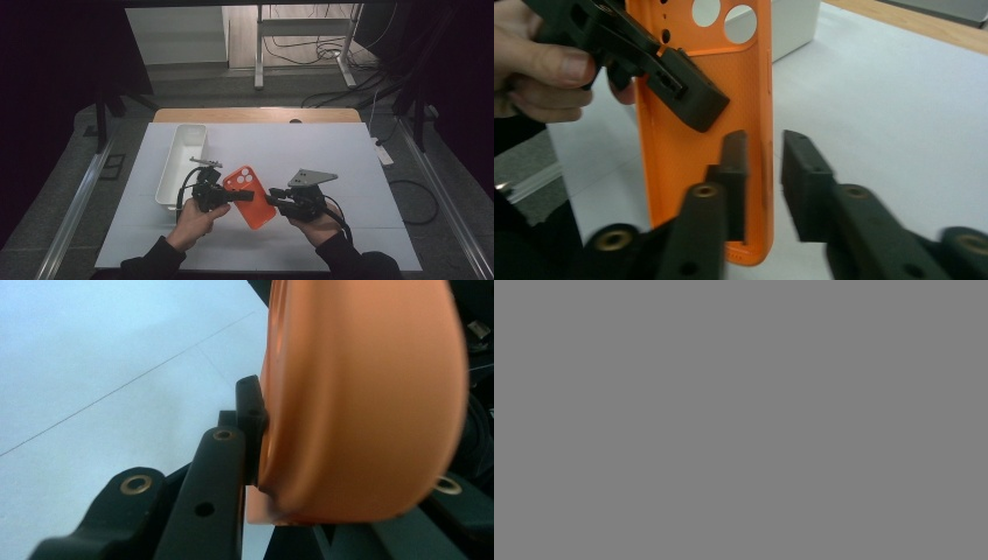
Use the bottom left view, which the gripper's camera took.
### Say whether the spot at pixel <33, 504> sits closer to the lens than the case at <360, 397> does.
no

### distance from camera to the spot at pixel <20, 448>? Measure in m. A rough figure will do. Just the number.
0.15

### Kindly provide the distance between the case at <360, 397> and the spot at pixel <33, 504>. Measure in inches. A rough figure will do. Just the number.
7

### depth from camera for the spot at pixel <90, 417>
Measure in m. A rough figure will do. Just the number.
0.19

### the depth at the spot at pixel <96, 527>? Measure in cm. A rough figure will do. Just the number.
5

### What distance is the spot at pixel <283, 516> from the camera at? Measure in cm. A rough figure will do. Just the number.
7

